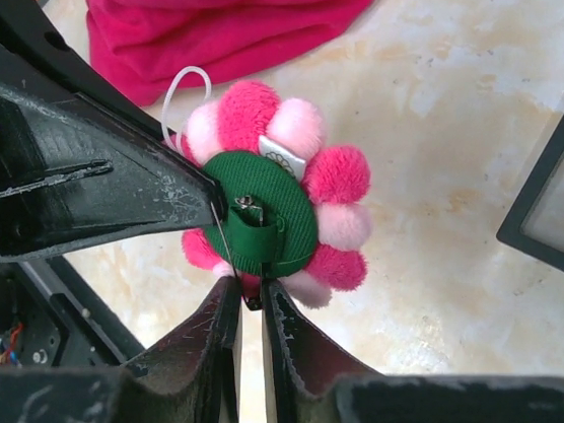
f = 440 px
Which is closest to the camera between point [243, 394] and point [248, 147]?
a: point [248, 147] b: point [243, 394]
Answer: a
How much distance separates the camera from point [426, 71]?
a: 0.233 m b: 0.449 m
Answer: a
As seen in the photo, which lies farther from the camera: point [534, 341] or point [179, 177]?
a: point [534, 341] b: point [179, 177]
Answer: a
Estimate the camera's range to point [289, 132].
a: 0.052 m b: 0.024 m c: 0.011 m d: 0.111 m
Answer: d
